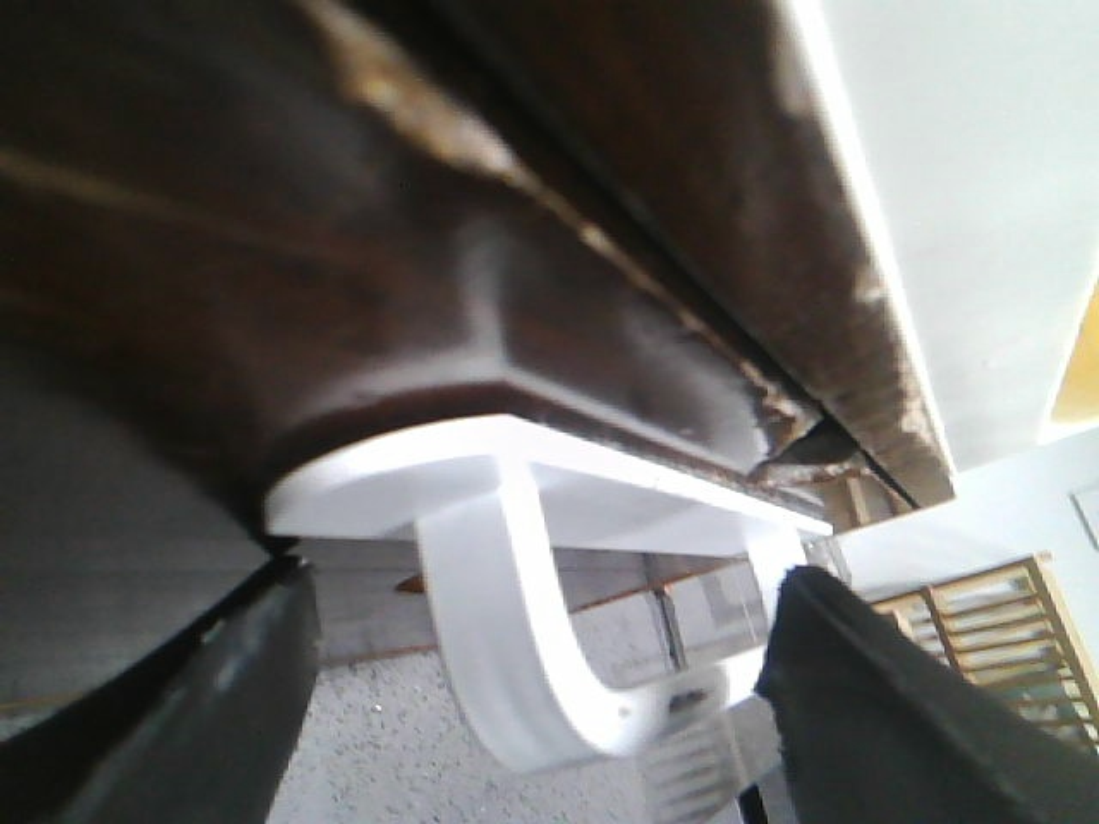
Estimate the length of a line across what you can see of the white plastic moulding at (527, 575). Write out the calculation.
True size ~ 3.5 cm
Edge pixels: (474, 728), (575, 437)
Size in the image = sqrt((575 - 474)**2 + (728 - 437)**2) = 308 px
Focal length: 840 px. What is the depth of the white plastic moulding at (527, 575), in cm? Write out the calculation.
Distance from the camera = focal length * true size / size in the image = 840 * 3.5 / 308 = 9.5 cm
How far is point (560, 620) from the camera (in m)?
0.098
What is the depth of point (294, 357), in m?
0.064
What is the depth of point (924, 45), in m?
0.061
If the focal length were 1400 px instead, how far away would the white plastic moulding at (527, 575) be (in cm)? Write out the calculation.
Distance from the camera = focal length * true size / size in the image = 1400 * 3.5 / 308 = 15.9 cm
